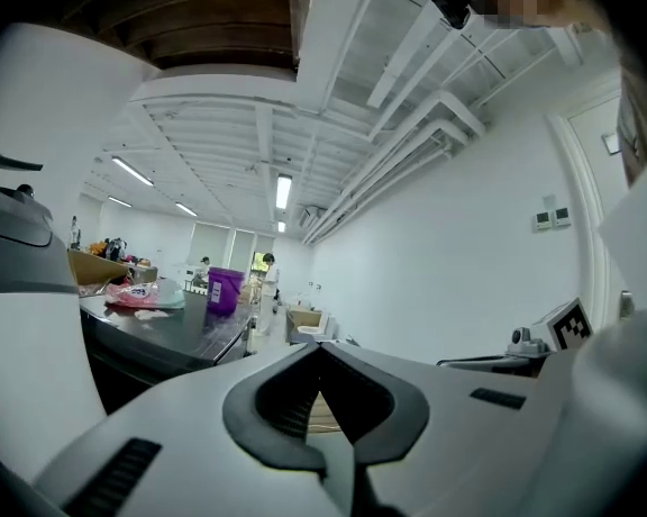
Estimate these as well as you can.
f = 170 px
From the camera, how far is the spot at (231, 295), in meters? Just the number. 0.649
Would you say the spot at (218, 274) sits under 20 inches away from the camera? no
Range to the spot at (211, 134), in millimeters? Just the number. 1682
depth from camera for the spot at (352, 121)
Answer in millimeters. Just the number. 1387
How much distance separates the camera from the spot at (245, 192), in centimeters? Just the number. 339.9
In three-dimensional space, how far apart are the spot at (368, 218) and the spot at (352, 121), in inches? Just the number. 53.6
